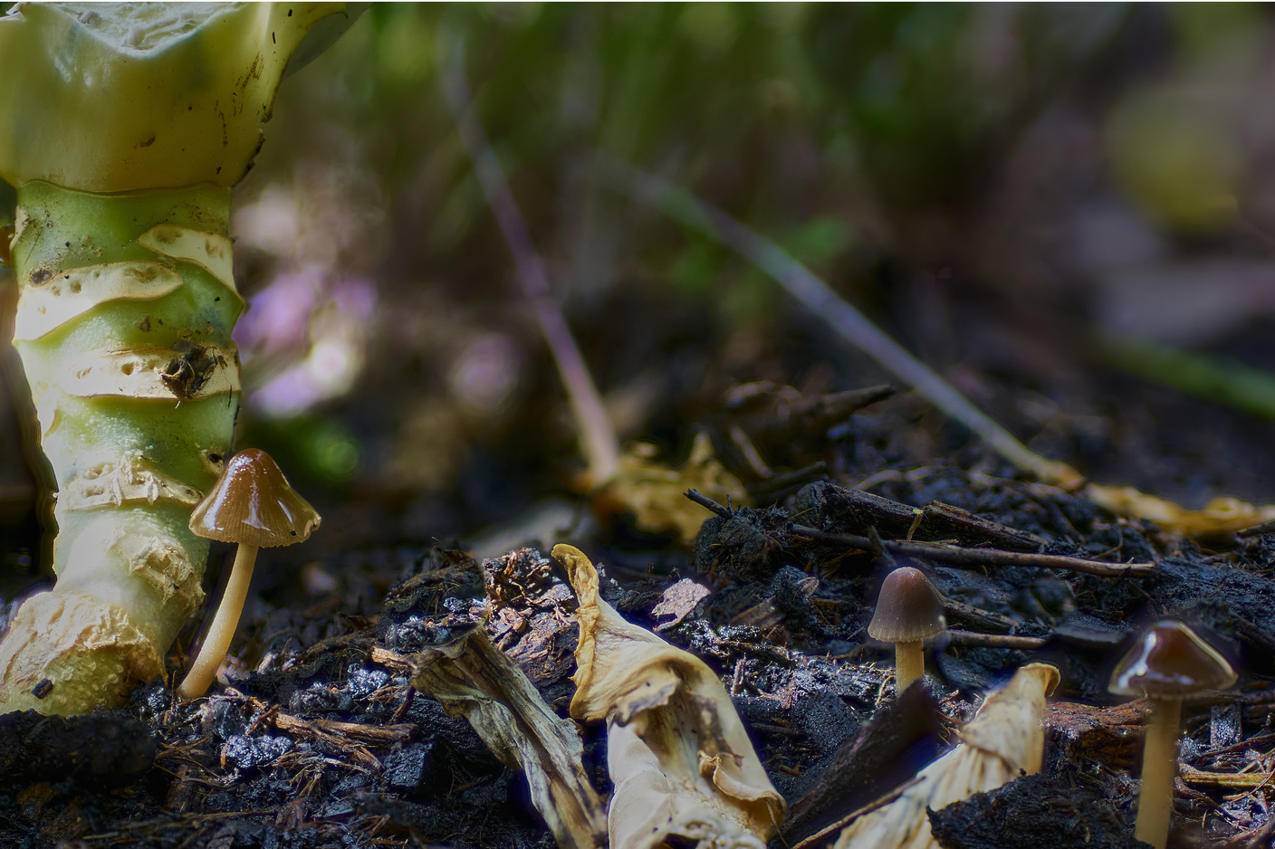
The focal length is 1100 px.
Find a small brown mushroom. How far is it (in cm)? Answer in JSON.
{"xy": [248, 527], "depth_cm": 16.8}
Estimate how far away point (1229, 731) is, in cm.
15.0
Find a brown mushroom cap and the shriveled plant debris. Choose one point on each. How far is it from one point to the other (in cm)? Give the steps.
Brown mushroom cap: pixel (1171, 664), depth: about 12.1 cm
Shriveled plant debris: pixel (663, 763), depth: about 13.2 cm
Difference across the image: about 5.7 cm
Depth difference = 13.2 - 12.1 = 1.1 cm
Distance = sqrt(difference across the image^2 + depth difference^2) = sqrt(5.7^2 + 1.1^2) = 5.8 cm
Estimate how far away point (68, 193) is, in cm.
18.6
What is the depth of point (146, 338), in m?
0.187
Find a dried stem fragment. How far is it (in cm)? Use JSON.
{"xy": [517, 735], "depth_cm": 14.1}
